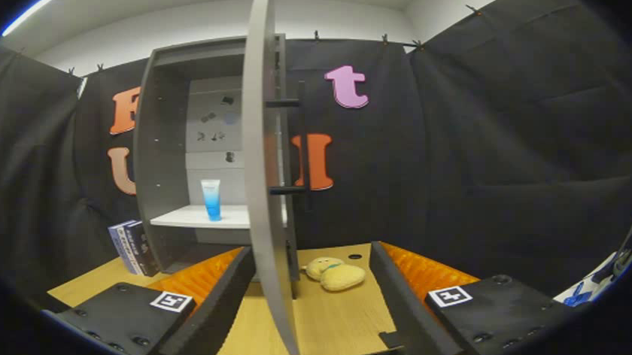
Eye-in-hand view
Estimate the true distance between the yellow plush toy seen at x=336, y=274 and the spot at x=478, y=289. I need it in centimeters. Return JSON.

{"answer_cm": 68.1}

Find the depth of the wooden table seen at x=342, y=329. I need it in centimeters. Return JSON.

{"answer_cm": 48.8}

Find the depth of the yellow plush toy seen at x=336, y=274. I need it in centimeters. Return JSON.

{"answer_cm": 69.6}

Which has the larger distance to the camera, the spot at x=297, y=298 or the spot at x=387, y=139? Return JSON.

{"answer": "spot at x=387, y=139"}

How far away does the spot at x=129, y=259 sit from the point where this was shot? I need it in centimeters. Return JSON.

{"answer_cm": 61.9}

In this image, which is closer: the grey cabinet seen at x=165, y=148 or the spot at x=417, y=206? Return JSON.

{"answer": "grey cabinet seen at x=165, y=148"}

